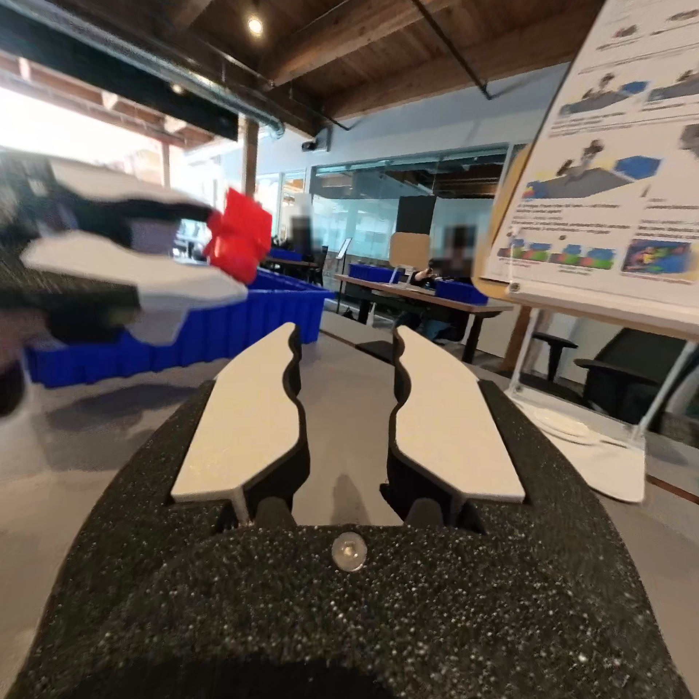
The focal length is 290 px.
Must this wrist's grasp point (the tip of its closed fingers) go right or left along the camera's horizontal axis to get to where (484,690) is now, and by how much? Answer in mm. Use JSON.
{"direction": "right", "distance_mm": 17}

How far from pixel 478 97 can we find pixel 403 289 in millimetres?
3275

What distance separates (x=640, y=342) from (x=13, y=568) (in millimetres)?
1837

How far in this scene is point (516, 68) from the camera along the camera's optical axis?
10.220ft

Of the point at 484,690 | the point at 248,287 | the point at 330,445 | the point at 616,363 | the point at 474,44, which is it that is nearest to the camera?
the point at 484,690

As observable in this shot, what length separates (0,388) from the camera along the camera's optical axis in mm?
166

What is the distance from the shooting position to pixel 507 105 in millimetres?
3312

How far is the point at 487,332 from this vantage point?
380.6 cm

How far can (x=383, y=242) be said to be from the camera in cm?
485.2

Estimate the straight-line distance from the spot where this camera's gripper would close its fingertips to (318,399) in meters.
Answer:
0.23

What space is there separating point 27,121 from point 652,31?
7317 mm

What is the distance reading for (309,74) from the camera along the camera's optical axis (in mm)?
4358

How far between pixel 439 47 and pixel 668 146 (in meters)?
4.70

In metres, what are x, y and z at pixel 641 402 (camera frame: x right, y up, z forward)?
(1.049, -0.192, 1.053)

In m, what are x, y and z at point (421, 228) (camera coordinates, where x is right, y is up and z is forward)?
(0.474, 0.796, 1.935)

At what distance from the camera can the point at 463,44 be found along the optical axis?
339.9 cm

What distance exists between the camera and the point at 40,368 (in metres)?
0.28

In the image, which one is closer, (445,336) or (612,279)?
(612,279)

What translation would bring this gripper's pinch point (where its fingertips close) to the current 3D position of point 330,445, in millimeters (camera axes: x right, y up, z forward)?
(-17, -101, 135)

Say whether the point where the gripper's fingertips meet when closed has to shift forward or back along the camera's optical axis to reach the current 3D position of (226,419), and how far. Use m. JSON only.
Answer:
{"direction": "back", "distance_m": 0.065}

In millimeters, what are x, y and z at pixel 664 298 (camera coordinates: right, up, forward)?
(319, 51, 297)

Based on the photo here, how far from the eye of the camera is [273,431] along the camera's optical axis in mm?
74

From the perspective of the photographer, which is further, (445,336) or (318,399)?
(445,336)

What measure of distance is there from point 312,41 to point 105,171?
4.88 meters

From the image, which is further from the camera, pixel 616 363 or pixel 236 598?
pixel 616 363

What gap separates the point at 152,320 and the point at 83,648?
157mm

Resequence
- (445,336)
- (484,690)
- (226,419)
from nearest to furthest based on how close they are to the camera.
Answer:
(484,690) → (226,419) → (445,336)
